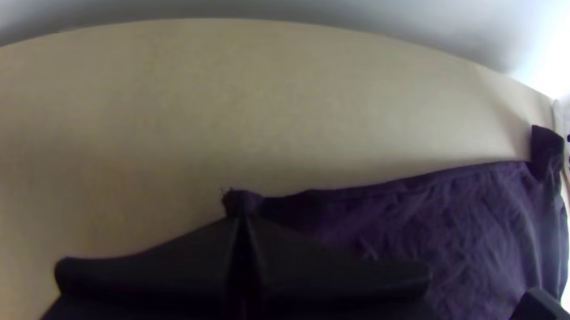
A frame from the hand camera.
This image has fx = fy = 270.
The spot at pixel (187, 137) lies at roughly 14.2 cm from the camera.
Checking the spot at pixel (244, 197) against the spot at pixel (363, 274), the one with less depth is the spot at pixel (363, 274).
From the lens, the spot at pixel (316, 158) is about 16.3 cm away.
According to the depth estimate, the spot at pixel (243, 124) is 15.4 cm from the camera.
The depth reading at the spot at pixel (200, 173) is 13.9 cm.
